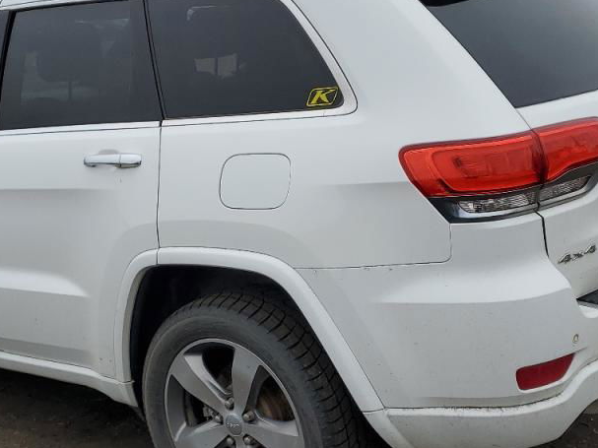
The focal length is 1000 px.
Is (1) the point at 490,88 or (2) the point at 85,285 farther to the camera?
(2) the point at 85,285

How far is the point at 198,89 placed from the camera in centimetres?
313

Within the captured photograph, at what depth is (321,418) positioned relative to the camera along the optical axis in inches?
113

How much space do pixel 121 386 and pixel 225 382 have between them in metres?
0.47

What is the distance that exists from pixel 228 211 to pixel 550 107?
37.0 inches

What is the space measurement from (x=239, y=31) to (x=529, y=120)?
93cm

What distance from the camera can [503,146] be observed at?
259 cm

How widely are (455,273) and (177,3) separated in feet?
4.30

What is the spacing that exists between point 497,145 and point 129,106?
1.28m

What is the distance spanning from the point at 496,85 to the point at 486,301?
1.93ft

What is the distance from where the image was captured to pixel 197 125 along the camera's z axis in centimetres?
306

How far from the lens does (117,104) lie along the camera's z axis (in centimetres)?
332

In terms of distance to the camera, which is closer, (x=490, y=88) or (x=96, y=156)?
(x=490, y=88)

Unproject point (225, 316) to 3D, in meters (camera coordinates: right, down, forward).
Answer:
(-0.22, 0.28, 3.01)

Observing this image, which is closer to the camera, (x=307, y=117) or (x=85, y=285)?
(x=307, y=117)

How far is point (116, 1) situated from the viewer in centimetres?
341

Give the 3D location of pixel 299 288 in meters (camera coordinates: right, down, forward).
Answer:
(0.00, 0.18, 2.80)

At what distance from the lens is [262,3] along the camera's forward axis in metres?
3.02

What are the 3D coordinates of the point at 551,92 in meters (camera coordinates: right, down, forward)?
(0.70, -0.37, 2.84)

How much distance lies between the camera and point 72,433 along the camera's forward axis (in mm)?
4139

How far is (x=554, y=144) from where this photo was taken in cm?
266
